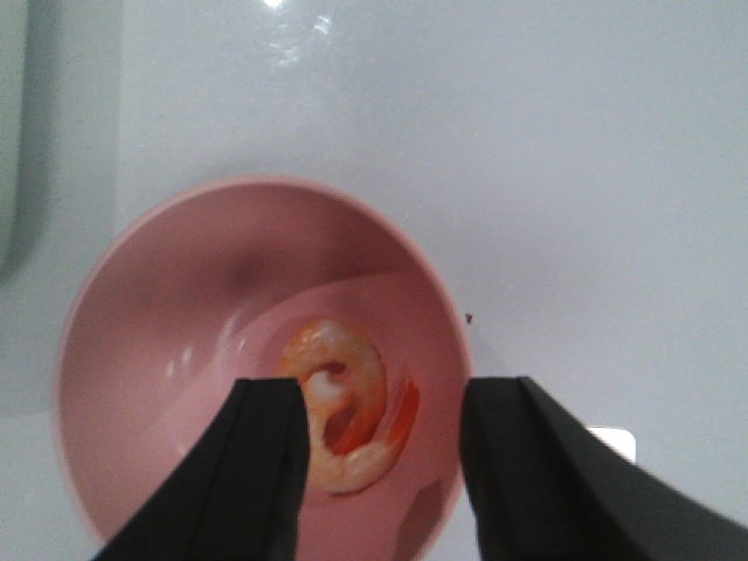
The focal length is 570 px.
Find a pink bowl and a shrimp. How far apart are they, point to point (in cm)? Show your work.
Pink bowl: at (195, 298), depth ≈ 22.5 cm
Shrimp: at (336, 365), depth ≈ 21.9 cm
Difference across the image ≈ 6.0 cm
Depth difference = 22.5 - 21.9 = 0.6 cm
Distance = √(difference across the image² + depth difference²) = √(6.0² + 0.6²) = 6.0 cm
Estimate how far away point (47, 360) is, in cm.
25.9
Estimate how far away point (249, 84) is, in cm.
24.9
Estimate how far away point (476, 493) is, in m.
0.100
